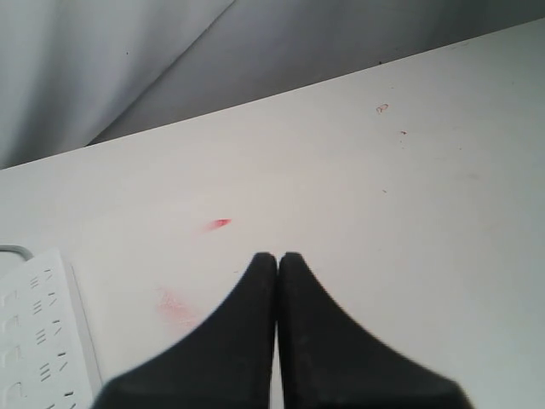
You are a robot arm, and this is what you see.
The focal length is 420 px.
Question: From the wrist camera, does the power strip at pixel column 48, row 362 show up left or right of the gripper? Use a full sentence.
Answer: The side of the gripper that the power strip at pixel column 48, row 362 is on is the left.

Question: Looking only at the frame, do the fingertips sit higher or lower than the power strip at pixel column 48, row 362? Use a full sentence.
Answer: The fingertips are higher in the frame.

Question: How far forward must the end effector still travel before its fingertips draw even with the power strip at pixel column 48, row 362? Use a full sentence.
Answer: The approach depth from the fingertips to the power strip at pixel column 48, row 362 is about 164 millimeters.

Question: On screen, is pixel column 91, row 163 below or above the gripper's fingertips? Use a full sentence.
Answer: Pixel column 91, row 163 appears above the gripper's fingertips in the picture.

